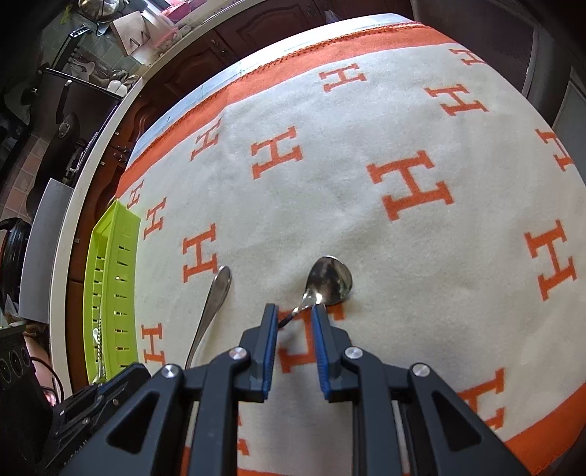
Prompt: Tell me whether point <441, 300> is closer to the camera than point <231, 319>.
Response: yes

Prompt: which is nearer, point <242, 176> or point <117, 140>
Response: point <242, 176>

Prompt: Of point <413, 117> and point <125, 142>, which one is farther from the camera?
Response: point <125, 142>

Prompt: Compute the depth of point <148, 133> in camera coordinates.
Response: 397 mm

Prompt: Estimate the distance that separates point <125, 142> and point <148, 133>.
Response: 225 mm

